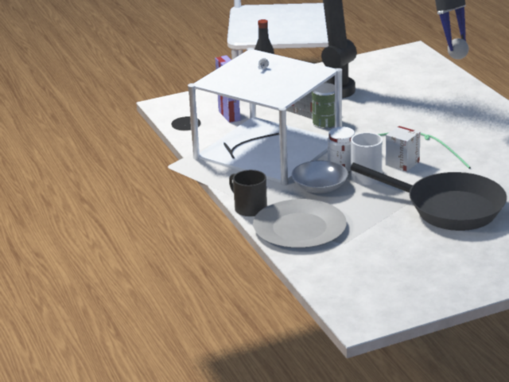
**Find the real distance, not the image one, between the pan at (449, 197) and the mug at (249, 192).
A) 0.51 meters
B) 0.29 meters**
A)

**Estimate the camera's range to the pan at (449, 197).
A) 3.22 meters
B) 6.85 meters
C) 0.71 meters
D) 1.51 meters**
A)

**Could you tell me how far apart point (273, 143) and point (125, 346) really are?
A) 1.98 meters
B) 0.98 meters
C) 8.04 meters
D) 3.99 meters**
B)

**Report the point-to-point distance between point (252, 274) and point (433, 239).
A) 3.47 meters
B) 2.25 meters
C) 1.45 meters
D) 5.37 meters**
C)

